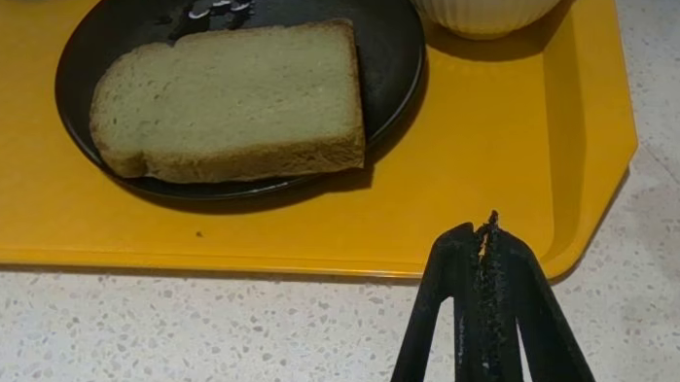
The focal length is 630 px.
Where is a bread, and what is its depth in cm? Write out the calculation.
Pixel: (227, 105)
Edges: (90, 119), (358, 93)
Size in pixels = sqrt((358 - 90)^2 + (119 - 93)^2) = 269 px
Real size: about 13.5 cm
Depth = focal length * real size / size in pixels = 630 * 13.5 / 269 = 31.6 cm
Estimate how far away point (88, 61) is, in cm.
35.7
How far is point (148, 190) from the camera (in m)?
0.31
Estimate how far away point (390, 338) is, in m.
0.29
